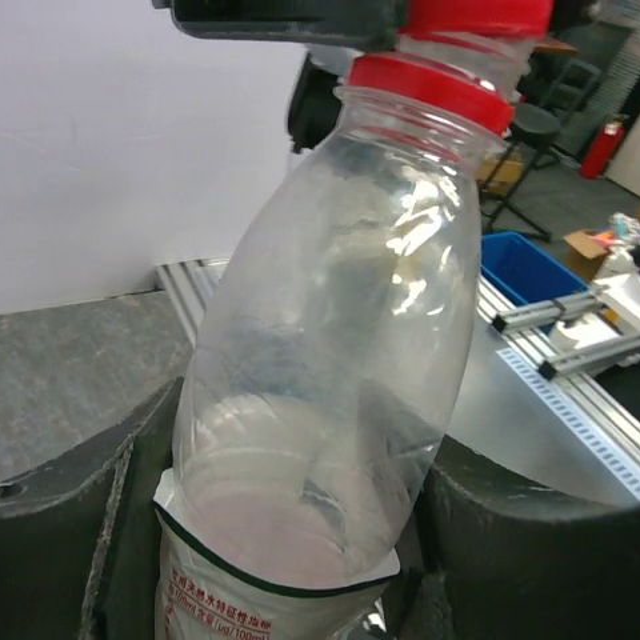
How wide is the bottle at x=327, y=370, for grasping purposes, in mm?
47 millimeters
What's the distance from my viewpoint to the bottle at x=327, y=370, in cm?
8.6 centimeters
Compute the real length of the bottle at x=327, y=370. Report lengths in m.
0.087 meters
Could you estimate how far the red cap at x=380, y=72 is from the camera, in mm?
85 millimeters
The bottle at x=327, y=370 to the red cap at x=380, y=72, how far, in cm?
5.0 centimeters
